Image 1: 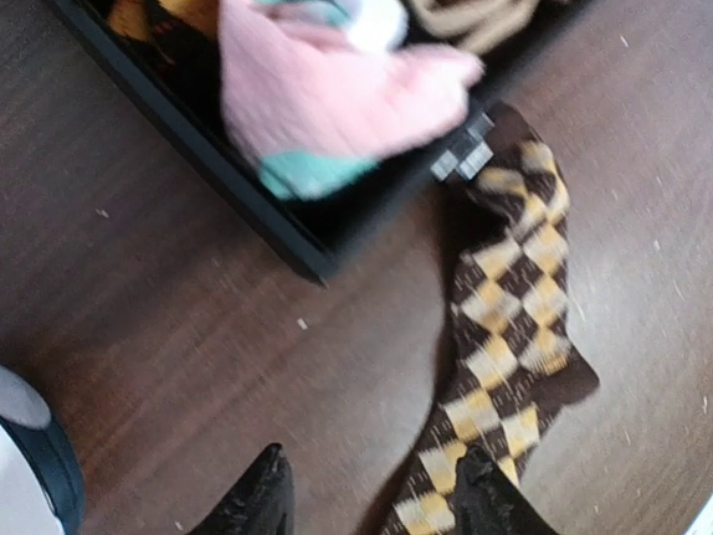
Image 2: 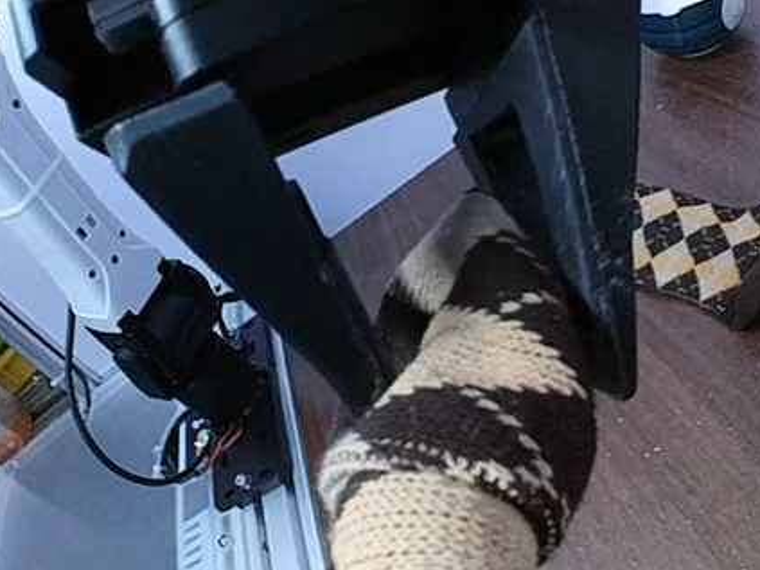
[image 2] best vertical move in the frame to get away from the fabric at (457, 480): down
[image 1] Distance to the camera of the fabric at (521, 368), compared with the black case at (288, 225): farther.
